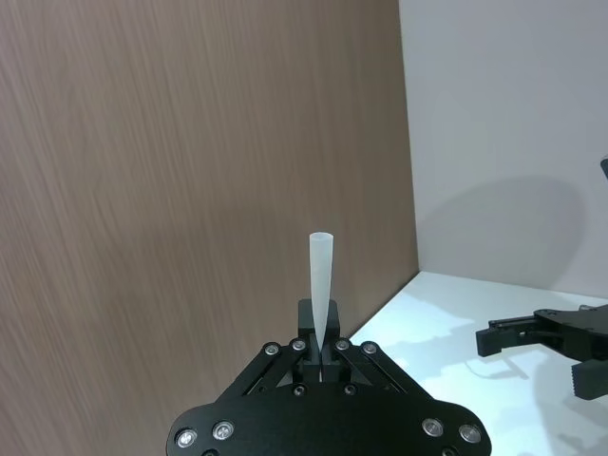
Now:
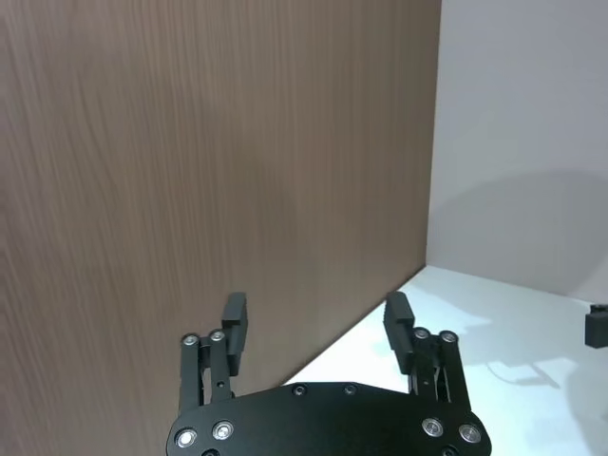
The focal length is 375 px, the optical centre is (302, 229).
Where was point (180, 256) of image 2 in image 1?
[183, 303]
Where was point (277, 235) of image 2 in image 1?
[265, 270]
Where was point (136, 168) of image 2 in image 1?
[140, 242]
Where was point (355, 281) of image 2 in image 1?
[346, 297]
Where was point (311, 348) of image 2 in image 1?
hidden
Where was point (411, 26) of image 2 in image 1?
[373, 64]
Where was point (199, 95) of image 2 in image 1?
[183, 174]
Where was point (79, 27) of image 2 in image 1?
[86, 149]
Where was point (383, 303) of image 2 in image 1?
[377, 313]
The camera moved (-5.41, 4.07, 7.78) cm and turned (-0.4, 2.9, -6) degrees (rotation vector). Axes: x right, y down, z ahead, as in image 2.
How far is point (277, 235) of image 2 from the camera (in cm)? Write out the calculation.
In image 1: (265, 270)
Lens distortion: small
Without the rotation = (265, 270) rotated by (0.4, -2.9, 6) degrees = (242, 263)
Shift in x = 242 − 277 = -35 px
Pixels from centre = 242 − 302 = -60 px
Depth = (focal length × move right − pixels from centre × move ahead) / shift = (375 × (-5.41) − (-60) × 7.78) / (-35) = (-2028.75 − (-466.8)) / (-35) = -1561.95 / (-35) = 44.6 cm
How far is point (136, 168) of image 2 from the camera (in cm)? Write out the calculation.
In image 1: (140, 242)
Lens distortion: small
Without the rotation = (140, 242) rotated by (0.4, -2.9, 6) degrees = (117, 221)
Shift in y = 221 − 168 = 53 px
Pixels from centre = 221 − 229 = -8 px
Depth = (focal length × move down − pixels from centre × move ahead) / shift = (375 × 4.07 − (-8) × 7.78) / 53 = (1526.25 − (-62.24)) / 53 = 1588.49 / 53 = 30.0 cm
